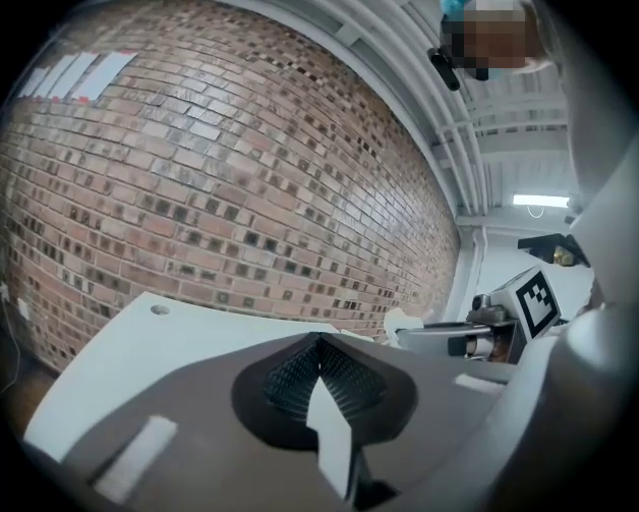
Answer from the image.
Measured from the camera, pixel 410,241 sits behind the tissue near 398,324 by 99.6 cm.
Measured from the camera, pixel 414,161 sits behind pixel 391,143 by 20.7 cm.
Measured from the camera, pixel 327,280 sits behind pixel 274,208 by 17.9 cm.
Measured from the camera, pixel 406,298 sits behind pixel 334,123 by 60.1 cm.
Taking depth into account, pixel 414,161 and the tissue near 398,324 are 153.5 cm apart.
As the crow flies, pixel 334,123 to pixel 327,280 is 80.9 cm.
